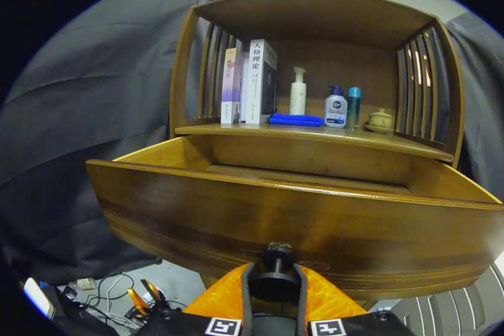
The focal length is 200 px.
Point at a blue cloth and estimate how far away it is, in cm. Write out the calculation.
Location: (284, 119)
Edges: (269, 118), (323, 121)
Size in the image = sqrt((323 - 269)^2 + (121 - 118)^2) = 54 px
Real size ≈ 13.4 cm
Depth = focal length * real size / size in the image = 200 * 13.4 / 54 = 49.6 cm
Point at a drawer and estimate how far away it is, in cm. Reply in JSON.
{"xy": [389, 222], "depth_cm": 13.0}
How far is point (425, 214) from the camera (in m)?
0.123
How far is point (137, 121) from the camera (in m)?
0.676
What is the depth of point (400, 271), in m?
0.150
